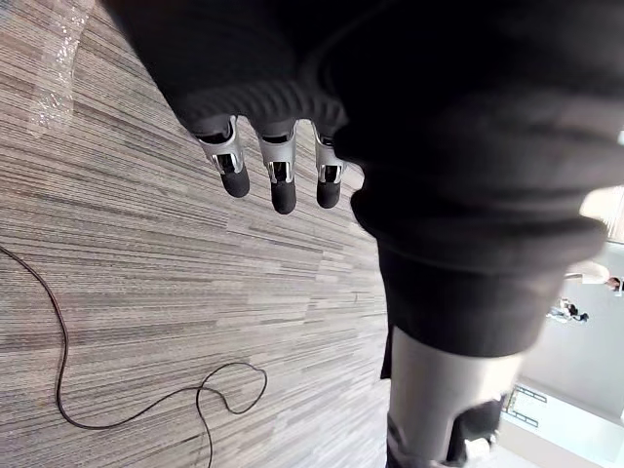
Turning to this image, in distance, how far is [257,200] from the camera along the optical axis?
0.823 meters

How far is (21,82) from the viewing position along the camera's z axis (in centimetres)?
42.9

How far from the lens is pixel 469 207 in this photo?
54 millimetres

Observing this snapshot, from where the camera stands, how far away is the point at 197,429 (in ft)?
2.841

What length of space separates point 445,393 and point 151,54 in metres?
0.114

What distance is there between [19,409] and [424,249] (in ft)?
2.583

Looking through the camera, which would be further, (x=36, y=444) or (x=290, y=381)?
(x=290, y=381)

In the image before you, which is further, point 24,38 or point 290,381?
point 290,381

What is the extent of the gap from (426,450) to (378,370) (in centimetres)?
200.0

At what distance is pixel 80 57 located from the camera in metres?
0.473

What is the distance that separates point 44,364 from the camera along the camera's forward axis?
0.540 meters

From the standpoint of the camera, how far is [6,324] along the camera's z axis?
1.590 feet

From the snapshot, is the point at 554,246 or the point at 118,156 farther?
the point at 118,156

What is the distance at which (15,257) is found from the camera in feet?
1.561

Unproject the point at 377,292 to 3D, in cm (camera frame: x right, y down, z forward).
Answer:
(31.2, 25.7, 159.4)

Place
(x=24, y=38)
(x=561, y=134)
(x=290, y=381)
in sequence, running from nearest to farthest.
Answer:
(x=561, y=134) → (x=24, y=38) → (x=290, y=381)

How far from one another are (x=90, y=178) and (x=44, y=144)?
0.258ft

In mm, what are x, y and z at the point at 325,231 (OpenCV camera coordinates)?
(18, -48, 1097)

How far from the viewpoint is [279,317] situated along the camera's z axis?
1.020m

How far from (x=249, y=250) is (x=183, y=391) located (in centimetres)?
41.7

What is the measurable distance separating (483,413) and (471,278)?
0.058 m

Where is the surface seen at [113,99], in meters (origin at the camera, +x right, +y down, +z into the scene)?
(-0.368, -0.258, 0.523)

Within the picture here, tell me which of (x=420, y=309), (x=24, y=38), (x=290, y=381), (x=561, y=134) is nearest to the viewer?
(x=561, y=134)
